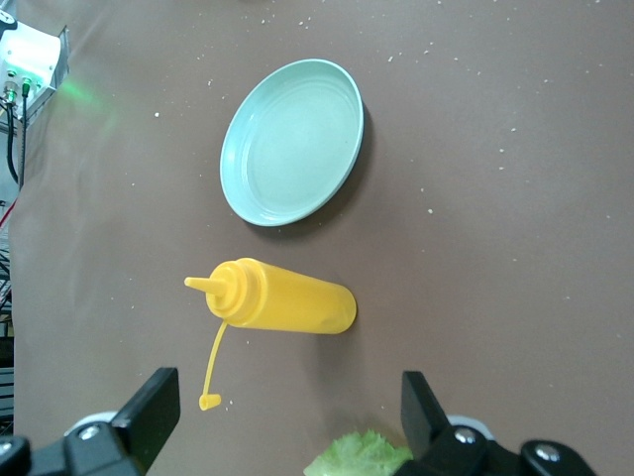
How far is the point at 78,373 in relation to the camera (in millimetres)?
613

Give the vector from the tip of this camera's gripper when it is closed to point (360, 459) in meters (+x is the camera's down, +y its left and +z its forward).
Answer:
(0.117, -0.043, 0.142)

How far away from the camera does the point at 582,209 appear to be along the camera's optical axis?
278 mm

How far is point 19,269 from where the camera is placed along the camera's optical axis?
79.8cm

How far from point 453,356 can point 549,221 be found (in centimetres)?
12.9

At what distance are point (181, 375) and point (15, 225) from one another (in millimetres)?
657

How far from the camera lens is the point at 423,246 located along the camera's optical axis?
1.111ft

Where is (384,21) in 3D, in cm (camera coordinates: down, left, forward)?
(-23.0, -6.9, 40.0)

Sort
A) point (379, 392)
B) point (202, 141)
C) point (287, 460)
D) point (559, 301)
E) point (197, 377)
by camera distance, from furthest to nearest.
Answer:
point (202, 141) → point (197, 377) → point (287, 460) → point (379, 392) → point (559, 301)

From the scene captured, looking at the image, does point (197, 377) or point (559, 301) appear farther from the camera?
point (197, 377)

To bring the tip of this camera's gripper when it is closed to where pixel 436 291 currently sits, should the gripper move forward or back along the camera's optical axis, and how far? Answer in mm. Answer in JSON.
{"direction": "forward", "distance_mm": 162}

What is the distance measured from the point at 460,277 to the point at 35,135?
3.241ft

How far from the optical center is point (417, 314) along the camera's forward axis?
0.331 meters

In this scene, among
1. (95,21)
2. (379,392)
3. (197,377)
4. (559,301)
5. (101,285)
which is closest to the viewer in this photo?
(559,301)

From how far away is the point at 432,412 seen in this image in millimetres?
117

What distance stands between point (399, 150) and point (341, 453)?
0.896ft

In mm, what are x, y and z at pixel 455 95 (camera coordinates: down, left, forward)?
(-130, -123, 345)

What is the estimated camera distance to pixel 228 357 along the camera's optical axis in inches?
17.45

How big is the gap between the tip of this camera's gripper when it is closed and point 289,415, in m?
0.252

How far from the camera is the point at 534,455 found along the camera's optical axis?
9.5cm

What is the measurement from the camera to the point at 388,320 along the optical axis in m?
0.345

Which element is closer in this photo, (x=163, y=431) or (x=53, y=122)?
(x=163, y=431)

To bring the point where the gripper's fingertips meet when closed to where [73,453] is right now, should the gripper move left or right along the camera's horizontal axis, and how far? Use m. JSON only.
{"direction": "left", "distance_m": 0.052}

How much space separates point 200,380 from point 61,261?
0.434 metres

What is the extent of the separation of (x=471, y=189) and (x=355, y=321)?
15.8 cm

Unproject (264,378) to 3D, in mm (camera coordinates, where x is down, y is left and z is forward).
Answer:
(148, 59, 410)

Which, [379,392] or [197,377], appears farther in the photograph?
[197,377]
